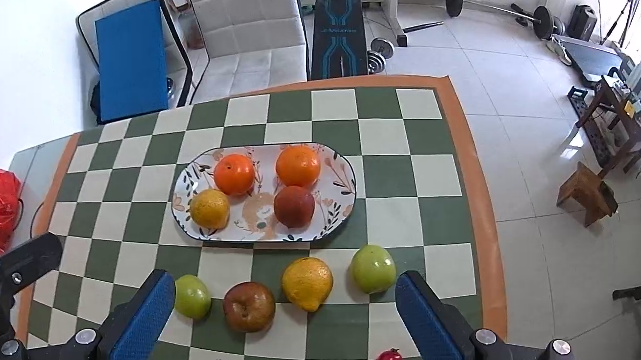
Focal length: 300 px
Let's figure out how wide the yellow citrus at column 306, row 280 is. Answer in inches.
approx. 2.3 inches
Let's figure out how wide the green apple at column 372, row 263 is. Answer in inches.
approx. 2.1 inches
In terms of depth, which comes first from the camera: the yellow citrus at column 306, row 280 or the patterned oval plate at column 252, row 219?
the yellow citrus
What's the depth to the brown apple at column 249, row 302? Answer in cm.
approx. 33.6 centimetres
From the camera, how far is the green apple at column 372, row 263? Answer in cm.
approx. 34.2 centimetres
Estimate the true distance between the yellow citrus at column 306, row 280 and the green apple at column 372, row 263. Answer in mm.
approx. 81 millimetres
